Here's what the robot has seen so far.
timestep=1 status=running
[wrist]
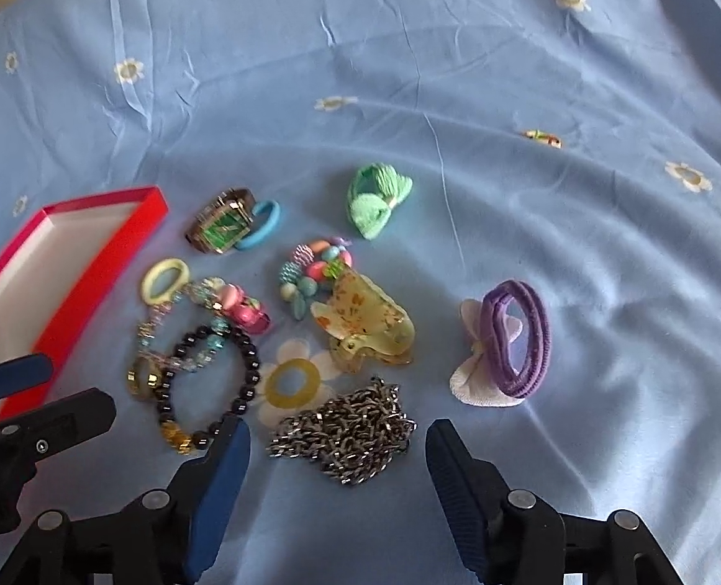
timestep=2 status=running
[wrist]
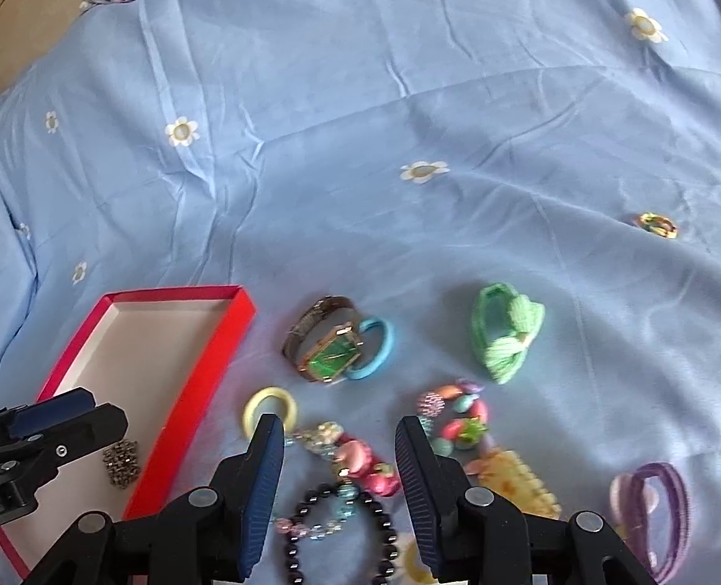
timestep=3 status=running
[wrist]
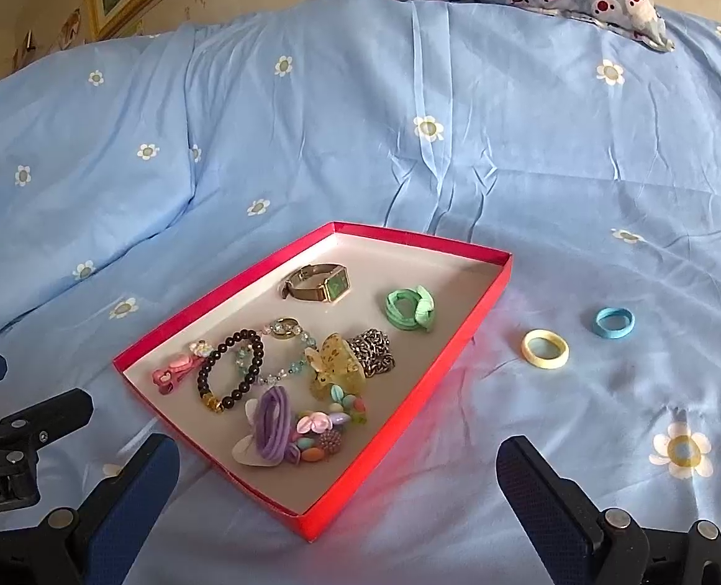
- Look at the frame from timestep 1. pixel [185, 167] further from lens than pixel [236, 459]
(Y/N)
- Y.
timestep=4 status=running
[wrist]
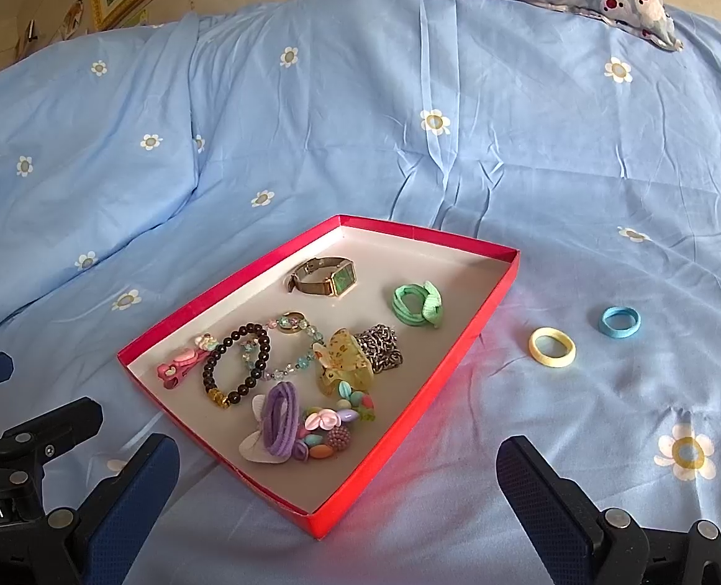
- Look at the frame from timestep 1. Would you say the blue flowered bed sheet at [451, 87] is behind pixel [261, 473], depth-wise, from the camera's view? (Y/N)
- Y.
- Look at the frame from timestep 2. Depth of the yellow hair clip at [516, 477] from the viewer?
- 12.7 centimeters.
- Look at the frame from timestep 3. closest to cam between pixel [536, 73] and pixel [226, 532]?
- Pixel [226, 532].
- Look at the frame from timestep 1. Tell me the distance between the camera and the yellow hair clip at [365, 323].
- 15.0 centimeters.
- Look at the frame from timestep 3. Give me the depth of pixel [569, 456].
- 16.5 centimeters.
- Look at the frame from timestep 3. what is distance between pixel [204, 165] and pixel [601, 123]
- 77.8 centimeters.
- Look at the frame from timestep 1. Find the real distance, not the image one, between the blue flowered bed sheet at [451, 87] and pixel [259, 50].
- 25.4 centimeters.
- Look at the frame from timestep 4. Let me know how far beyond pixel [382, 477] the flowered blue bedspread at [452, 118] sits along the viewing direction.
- 35.1 centimeters.
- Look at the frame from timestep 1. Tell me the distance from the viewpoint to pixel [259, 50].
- 41.0 centimeters.
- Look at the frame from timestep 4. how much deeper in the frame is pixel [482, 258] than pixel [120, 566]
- 29.6 centimeters.
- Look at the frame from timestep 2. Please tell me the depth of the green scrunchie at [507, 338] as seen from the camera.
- 17.4 centimeters.
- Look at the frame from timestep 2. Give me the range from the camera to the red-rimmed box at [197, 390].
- 23.2 centimeters.
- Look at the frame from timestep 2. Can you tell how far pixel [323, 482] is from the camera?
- 17.6 centimeters.
